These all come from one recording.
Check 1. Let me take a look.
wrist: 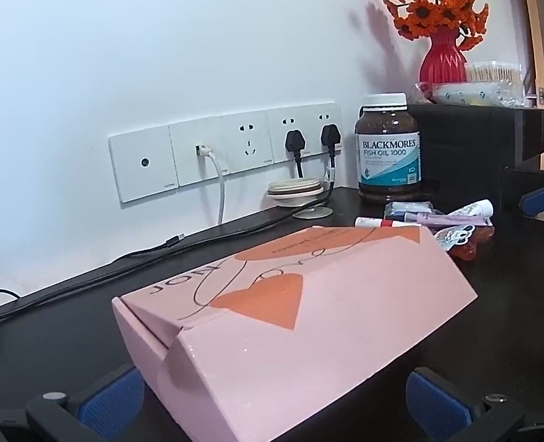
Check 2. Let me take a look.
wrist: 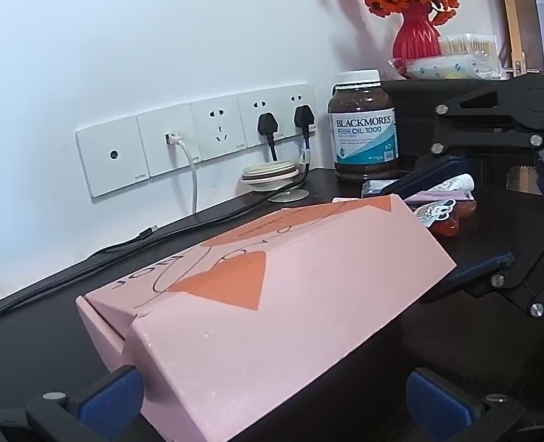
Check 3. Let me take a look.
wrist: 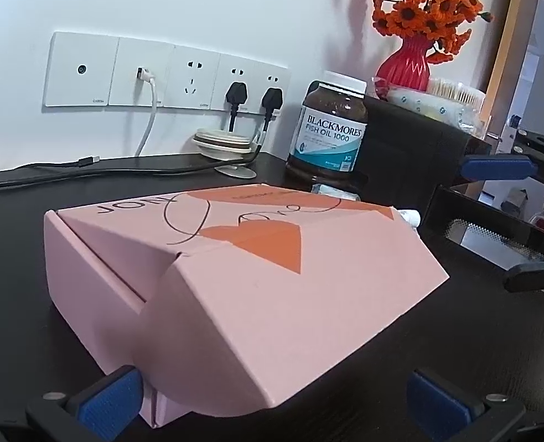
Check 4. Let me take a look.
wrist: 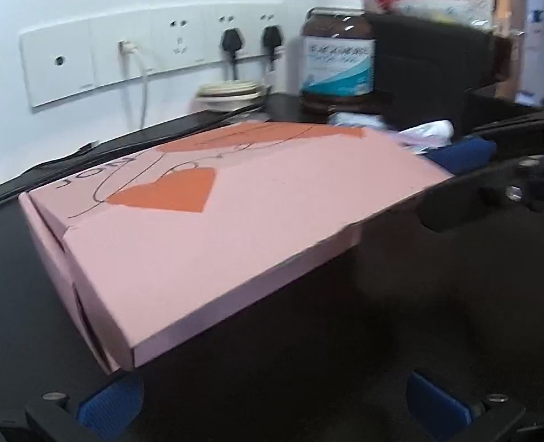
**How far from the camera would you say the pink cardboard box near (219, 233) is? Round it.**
Approximately 15 centimeters.

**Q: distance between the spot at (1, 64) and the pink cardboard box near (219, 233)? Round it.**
Approximately 39 centimeters.

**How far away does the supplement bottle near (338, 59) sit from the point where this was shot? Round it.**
Approximately 50 centimeters.

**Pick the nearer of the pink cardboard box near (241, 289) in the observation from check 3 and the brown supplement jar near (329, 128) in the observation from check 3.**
The pink cardboard box.

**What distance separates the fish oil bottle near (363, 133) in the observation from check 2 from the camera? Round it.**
Approximately 56 centimeters.

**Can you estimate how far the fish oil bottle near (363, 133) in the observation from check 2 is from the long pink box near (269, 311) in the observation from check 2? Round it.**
Approximately 45 centimeters.

